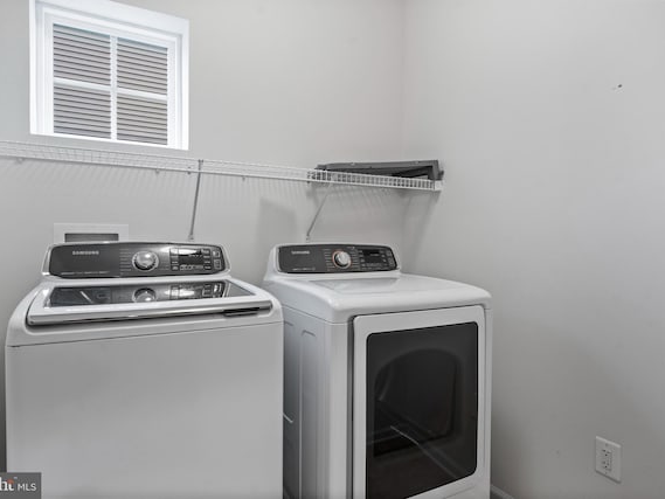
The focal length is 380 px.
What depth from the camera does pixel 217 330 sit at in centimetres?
103

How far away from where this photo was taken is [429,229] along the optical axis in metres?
2.14

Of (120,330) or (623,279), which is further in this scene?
(623,279)

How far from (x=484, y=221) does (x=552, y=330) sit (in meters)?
0.56

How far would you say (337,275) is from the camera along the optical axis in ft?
5.65

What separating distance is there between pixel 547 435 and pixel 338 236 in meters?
1.32

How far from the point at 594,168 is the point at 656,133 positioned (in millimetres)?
202

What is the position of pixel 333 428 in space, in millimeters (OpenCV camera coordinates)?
(4, 541, 1158)

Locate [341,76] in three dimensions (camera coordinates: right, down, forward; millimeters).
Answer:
(52, -960, 2125)

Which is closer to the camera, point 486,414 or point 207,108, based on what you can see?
point 486,414

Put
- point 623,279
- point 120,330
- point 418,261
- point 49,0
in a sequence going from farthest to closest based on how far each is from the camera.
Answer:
point 418,261 > point 49,0 > point 623,279 > point 120,330

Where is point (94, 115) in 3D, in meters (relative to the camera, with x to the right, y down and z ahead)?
(-1.08, -0.61, 1.74)

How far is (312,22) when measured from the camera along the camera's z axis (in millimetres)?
2036

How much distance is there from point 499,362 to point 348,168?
117cm

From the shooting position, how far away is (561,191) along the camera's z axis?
1.50 meters

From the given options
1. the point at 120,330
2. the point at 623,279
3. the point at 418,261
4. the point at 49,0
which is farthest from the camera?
the point at 418,261

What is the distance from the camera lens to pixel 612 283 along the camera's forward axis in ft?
4.43

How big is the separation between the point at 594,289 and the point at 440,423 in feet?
2.47

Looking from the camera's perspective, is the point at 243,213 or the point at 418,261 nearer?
the point at 243,213

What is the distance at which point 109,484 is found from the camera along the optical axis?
3.02ft

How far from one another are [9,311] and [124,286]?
54 centimetres

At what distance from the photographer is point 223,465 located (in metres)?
1.05

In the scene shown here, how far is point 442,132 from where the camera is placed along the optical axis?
6.66ft
